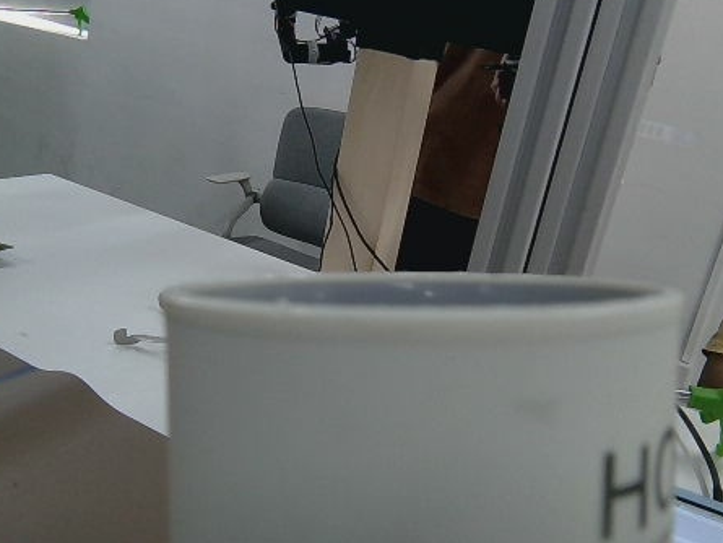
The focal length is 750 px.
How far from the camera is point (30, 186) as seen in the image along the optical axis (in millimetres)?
1479

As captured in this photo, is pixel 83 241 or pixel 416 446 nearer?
pixel 416 446

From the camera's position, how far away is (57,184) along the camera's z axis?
59.65 inches

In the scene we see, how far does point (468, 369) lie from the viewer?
0.124m

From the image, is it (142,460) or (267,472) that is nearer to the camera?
(267,472)

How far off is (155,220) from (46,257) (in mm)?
296

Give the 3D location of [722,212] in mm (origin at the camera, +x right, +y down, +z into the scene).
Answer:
(1008, -166, 2123)

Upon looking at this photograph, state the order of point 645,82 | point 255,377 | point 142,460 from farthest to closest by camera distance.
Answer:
point 142,460
point 645,82
point 255,377

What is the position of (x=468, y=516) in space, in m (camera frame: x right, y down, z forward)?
(0.019, 0.043, 0.133)

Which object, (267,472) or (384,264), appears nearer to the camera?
(267,472)

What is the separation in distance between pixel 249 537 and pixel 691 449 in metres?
0.965

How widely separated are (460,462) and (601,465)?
0.109 ft

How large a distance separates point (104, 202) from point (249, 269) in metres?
0.397

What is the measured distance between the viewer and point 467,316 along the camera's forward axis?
0.122 metres

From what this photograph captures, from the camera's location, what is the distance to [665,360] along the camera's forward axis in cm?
16.1

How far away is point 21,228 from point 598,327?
49.85 inches

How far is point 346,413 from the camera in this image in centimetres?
11.4

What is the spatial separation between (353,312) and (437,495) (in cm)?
3.6

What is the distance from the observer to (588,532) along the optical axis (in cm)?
14.6

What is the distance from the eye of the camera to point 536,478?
0.146m

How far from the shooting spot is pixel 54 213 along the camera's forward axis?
1351mm

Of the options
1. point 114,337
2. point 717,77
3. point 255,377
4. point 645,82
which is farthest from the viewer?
point 717,77

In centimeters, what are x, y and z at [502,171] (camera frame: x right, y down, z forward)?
(7.4, -5.2, 39.4)
